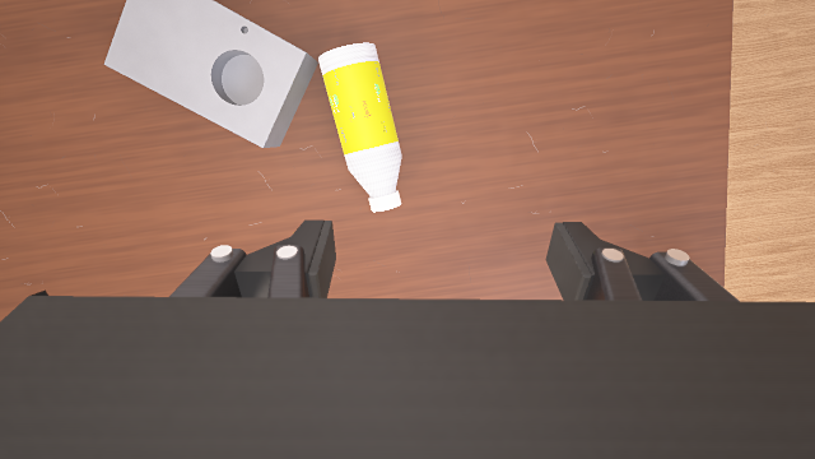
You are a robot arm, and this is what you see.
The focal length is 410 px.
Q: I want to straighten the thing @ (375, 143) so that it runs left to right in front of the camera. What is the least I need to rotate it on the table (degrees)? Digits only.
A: 76
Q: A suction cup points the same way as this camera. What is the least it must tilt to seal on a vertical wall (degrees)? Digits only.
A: 77
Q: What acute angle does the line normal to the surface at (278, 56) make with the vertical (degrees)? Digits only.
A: 0
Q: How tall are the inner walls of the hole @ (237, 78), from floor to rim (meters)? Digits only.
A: 0.021
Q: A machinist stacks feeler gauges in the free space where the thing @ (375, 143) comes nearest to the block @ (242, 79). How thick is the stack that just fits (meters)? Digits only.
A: 0.006
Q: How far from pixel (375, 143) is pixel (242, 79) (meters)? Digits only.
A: 0.134
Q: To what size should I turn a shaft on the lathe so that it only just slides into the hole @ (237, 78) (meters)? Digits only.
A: 0.045
